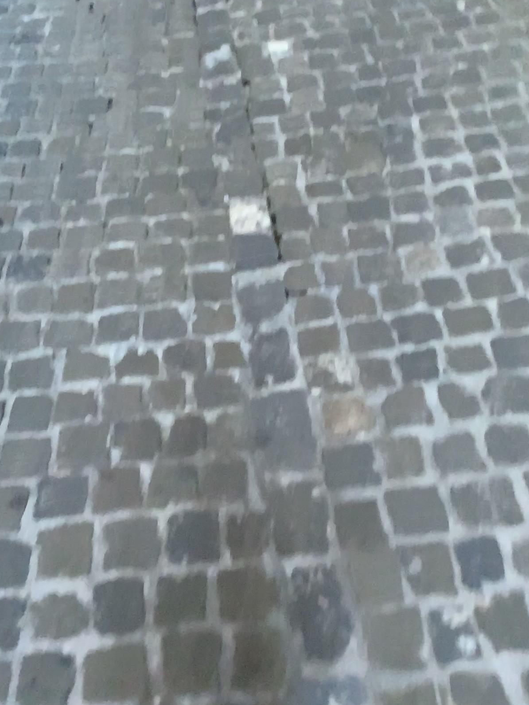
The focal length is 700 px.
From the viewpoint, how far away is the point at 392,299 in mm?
1585

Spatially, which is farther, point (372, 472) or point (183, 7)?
point (183, 7)

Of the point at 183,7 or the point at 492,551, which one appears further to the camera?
the point at 183,7

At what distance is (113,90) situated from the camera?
2.28 metres

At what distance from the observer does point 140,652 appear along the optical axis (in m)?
1.13

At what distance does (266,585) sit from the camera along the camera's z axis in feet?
3.91

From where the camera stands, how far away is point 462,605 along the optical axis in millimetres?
1135

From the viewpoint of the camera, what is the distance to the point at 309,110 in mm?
2120

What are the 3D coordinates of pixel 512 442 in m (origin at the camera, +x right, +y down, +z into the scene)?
(0.47, 0.17, 1.32)

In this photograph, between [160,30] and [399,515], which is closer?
[399,515]

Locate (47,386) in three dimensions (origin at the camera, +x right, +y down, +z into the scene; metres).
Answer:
(-0.46, 0.07, 1.49)

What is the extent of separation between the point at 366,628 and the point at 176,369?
2.16 feet

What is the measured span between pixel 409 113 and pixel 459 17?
0.59 meters

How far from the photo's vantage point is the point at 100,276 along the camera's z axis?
1.70 m

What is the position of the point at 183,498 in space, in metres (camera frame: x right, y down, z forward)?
(-0.15, 0.27, 1.31)

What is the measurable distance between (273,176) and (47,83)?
0.93m

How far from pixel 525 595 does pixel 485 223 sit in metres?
0.93

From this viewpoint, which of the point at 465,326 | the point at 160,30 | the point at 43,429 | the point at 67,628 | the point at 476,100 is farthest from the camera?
the point at 160,30

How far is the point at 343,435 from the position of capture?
1.37 metres

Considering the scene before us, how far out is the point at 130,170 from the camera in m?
1.99

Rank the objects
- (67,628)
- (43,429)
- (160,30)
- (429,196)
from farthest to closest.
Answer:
(160,30), (429,196), (43,429), (67,628)

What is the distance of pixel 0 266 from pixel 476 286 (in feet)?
3.76

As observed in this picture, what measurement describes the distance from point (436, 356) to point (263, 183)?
741 millimetres
